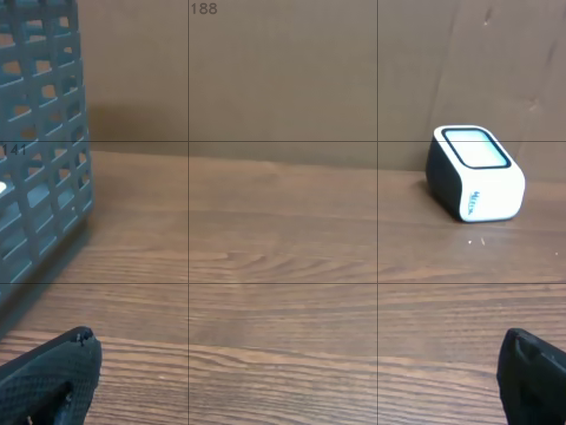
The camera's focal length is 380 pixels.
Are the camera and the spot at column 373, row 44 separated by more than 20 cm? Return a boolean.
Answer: True
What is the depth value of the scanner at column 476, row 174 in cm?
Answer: 45.5 cm.
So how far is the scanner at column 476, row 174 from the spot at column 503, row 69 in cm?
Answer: 18.8 cm.
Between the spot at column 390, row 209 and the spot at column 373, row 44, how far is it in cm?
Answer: 23.3 cm.
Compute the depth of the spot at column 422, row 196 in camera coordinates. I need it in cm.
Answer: 53.8 cm.
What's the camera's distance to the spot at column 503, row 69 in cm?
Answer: 52.8 cm.
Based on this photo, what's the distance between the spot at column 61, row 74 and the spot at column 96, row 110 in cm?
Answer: 32.6 cm.
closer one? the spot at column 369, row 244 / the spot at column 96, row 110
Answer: The spot at column 369, row 244.
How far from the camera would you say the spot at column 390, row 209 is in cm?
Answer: 50.5 cm.
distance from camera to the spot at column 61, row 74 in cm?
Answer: 32.4 cm.
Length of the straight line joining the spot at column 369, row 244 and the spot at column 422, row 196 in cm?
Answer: 15.5 cm.
